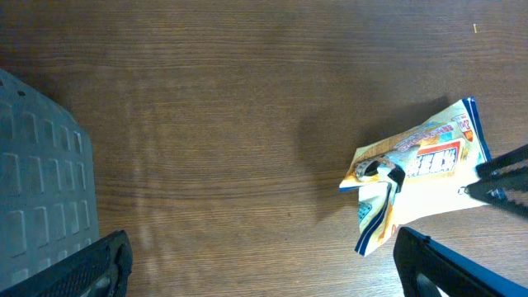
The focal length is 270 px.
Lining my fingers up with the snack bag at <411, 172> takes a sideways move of 15.8 cm to the right.
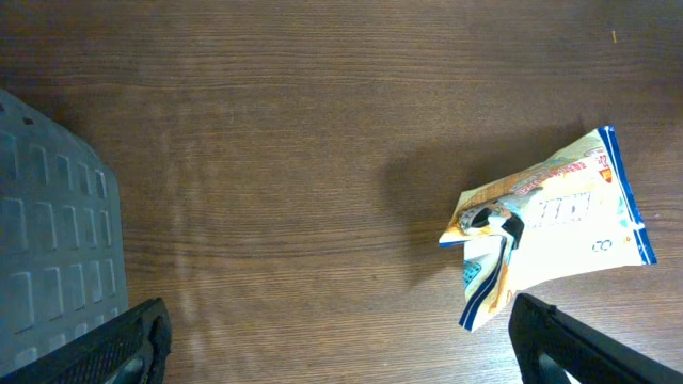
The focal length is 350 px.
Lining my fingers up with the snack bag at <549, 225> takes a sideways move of 17.8 cm to the right.
